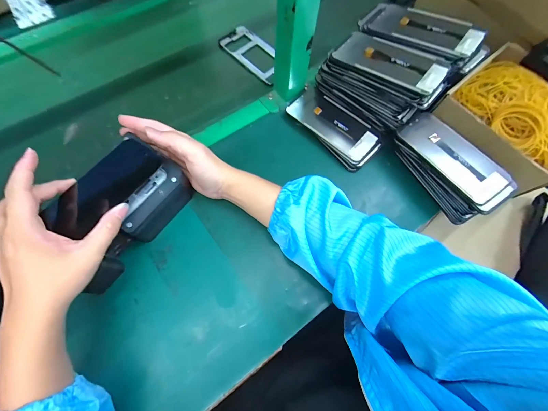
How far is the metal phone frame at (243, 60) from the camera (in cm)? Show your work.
Opposite edges: (218, 40), (273, 84)
True size ≈ 14.2 cm
Size in the image = √((273 - 218)² + (84 - 40)²) = 70 px
Focal length ≈ 250 px
Distance = focal length · true size / size in the image = 250 · 14.2 / 70 = 50.7 cm
